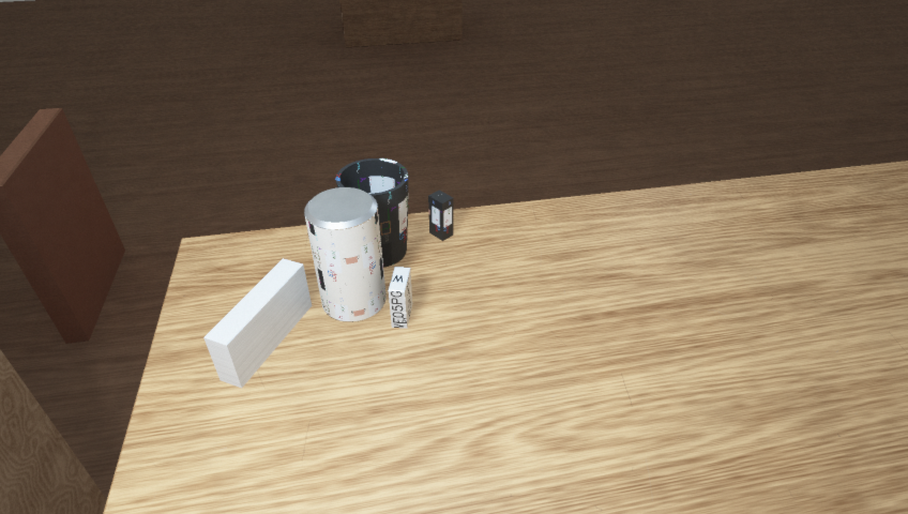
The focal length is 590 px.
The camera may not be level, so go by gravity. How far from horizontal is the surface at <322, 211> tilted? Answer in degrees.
0°.

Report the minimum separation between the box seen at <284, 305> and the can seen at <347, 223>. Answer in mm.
11 mm.

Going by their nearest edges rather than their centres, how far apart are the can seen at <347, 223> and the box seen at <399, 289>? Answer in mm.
12 mm.

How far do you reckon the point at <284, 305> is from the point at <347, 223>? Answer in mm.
110 mm.

